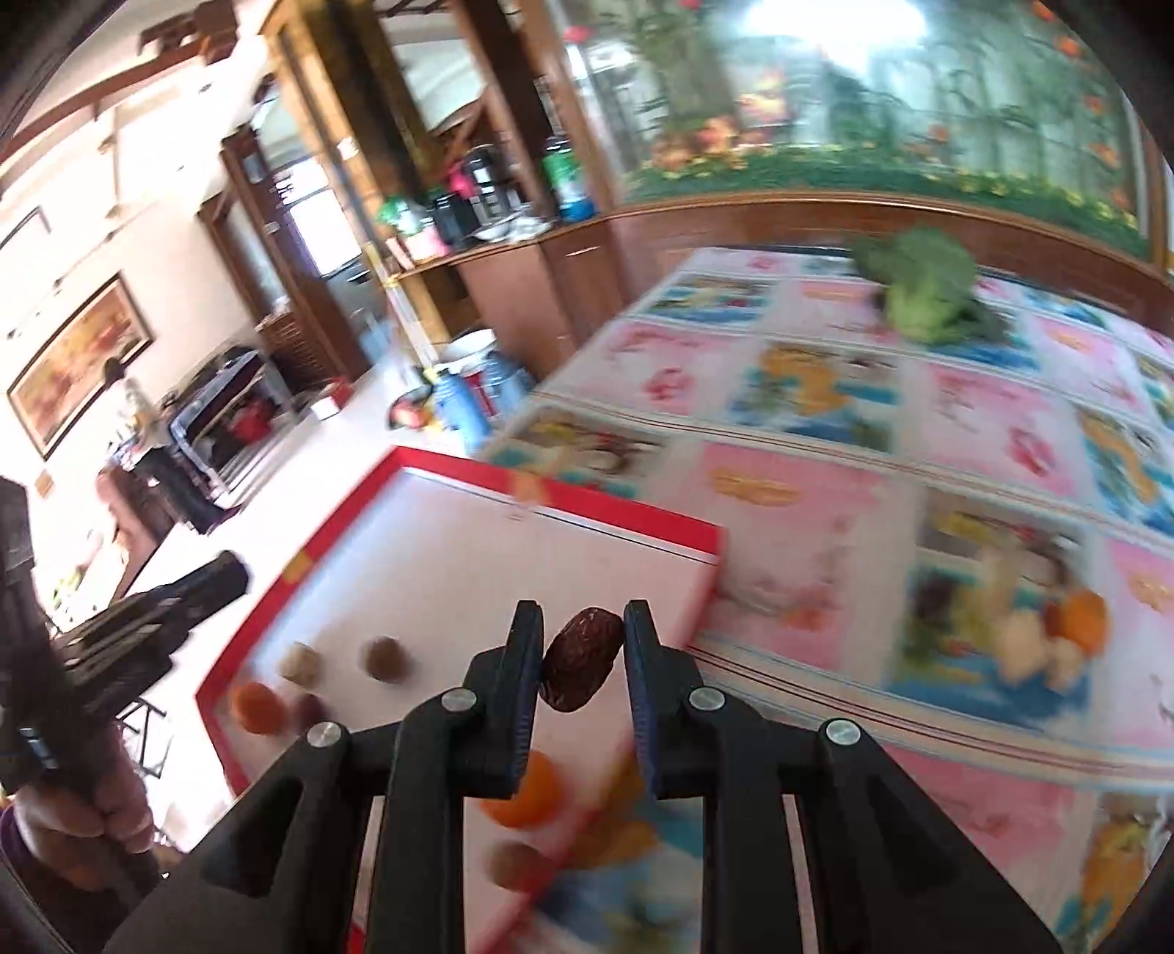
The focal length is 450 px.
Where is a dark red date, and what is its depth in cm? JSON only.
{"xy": [580, 659], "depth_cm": 11.0}
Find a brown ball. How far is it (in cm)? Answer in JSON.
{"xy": [384, 659], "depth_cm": 20.2}
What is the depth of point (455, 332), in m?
1.95
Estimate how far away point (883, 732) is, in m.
0.13
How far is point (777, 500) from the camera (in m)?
0.24
